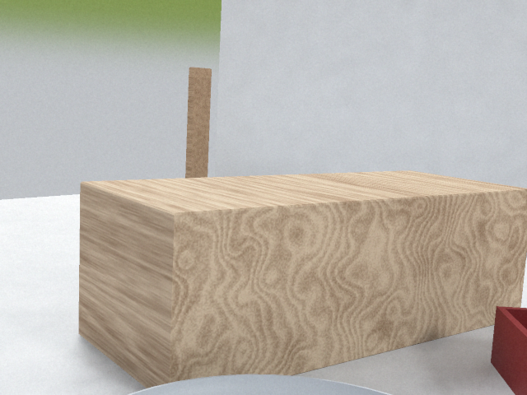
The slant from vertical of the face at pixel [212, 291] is 0 degrees.
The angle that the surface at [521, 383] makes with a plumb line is 0 degrees.
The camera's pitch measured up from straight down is 82 degrees.
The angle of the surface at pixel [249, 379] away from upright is 14 degrees.
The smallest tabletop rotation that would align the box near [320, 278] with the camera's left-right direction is 36 degrees.
